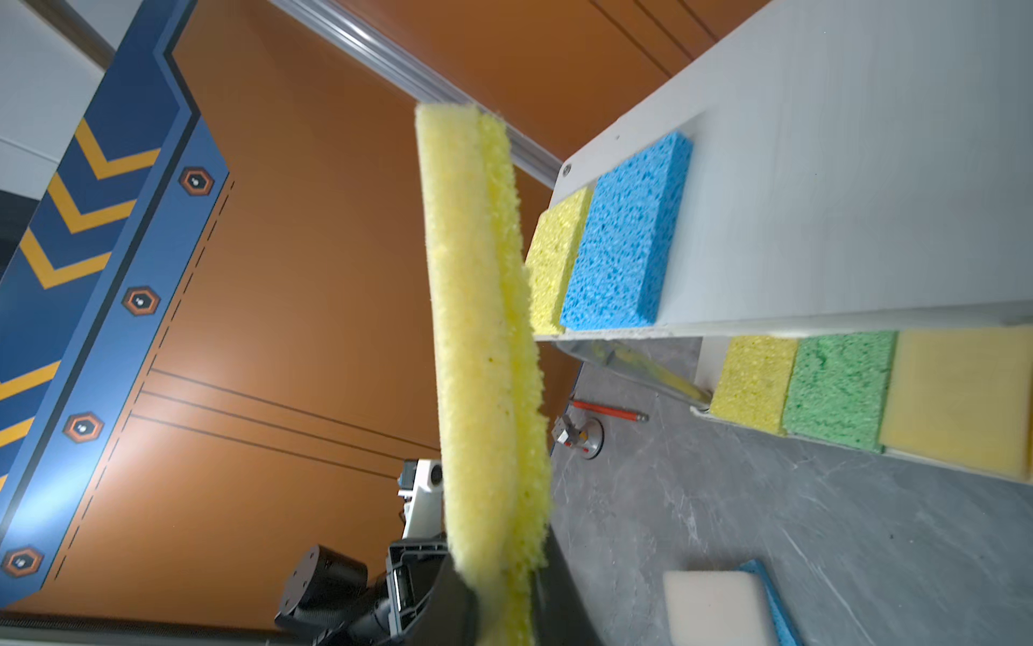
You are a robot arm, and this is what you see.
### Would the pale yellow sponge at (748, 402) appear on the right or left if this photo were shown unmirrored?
Right.

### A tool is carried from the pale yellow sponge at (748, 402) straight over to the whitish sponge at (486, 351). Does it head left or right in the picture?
Left.

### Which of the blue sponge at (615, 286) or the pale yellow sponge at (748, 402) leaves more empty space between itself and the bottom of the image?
The blue sponge.

